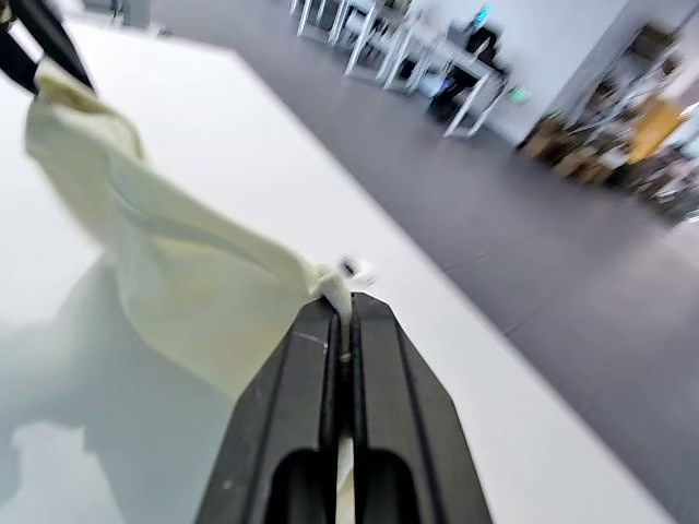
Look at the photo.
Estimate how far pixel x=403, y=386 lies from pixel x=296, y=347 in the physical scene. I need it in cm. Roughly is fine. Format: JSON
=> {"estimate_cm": 2}
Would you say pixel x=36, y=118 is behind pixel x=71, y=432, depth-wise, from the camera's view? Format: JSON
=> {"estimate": false}
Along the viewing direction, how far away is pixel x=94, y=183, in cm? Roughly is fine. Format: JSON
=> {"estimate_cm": 16}
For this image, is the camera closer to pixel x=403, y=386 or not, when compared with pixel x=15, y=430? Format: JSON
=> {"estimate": true}
